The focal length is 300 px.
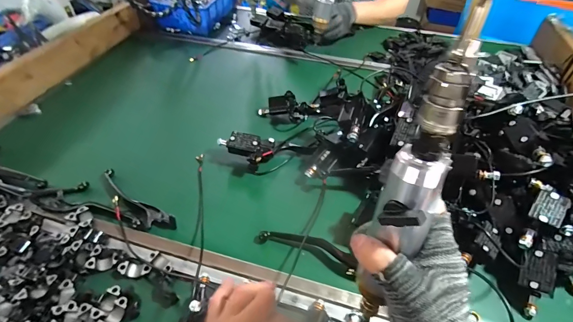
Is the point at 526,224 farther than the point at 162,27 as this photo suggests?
No

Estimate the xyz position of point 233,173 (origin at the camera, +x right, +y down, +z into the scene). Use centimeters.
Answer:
(-9.8, 2.4, 56.9)

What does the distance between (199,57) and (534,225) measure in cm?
83.0

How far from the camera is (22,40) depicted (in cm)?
88.5

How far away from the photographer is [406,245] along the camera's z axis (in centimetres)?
21.8

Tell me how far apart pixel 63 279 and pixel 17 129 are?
0.41 meters

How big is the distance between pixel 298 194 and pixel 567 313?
417mm

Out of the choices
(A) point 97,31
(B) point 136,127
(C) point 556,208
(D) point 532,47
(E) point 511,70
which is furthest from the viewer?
(D) point 532,47

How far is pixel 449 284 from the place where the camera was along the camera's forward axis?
0.671 ft

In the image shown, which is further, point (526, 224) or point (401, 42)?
point (401, 42)

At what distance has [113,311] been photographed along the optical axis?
39.7 centimetres

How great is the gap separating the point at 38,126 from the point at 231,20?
0.65m

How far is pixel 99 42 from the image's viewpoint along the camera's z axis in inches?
33.74

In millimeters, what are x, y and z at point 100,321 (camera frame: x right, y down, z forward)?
(-234, 202, 383)

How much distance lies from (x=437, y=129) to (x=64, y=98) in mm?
806

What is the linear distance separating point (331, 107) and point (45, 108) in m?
0.64

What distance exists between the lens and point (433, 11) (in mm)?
2304

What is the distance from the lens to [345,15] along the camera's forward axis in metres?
0.86

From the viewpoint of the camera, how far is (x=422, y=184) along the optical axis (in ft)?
0.63

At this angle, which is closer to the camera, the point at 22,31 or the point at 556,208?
the point at 556,208

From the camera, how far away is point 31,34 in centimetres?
90.3

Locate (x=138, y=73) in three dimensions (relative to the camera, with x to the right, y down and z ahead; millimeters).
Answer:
(-396, -234, 814)

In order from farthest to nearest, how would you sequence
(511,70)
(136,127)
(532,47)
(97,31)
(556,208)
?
1. (532,47)
2. (97,31)
3. (511,70)
4. (136,127)
5. (556,208)
